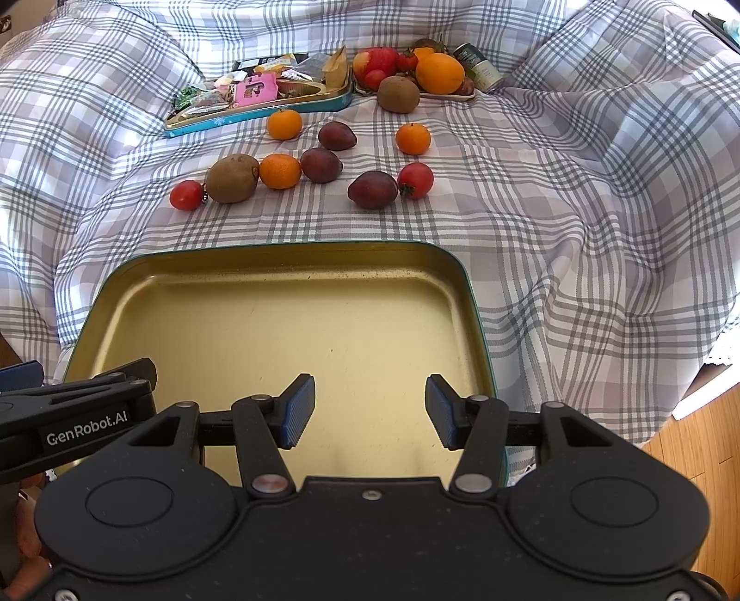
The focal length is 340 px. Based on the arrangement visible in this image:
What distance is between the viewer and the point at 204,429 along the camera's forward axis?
0.264ft

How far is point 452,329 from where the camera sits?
0.828 feet

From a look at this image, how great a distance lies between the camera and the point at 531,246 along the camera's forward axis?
0.928ft

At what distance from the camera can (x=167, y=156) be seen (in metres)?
0.40

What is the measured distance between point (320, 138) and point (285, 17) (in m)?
0.31

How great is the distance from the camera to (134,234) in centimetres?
30.9

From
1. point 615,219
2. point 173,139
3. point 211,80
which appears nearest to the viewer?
point 615,219

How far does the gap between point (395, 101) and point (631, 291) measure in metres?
0.37

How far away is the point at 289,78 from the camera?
1.423 feet

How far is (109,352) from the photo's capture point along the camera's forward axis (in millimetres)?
231

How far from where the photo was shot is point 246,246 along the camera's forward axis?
0.26m

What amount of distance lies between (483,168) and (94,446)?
1.303 ft

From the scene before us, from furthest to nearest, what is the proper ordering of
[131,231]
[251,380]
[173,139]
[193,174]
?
[173,139] > [193,174] > [131,231] > [251,380]

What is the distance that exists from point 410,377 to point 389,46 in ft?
1.92

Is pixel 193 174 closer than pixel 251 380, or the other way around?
pixel 251 380

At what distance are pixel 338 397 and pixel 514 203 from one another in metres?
0.25

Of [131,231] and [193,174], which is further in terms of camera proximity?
[193,174]

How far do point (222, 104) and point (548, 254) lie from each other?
0.46 m

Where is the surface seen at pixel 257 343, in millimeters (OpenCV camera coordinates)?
(-86, 30, 246)

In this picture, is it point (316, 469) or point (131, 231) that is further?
point (131, 231)

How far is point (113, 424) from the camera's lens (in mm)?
107

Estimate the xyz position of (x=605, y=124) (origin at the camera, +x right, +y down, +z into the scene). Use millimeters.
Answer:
(275, -213, 300)

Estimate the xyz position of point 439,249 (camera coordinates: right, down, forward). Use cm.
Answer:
(5.1, -4.2, 26.2)
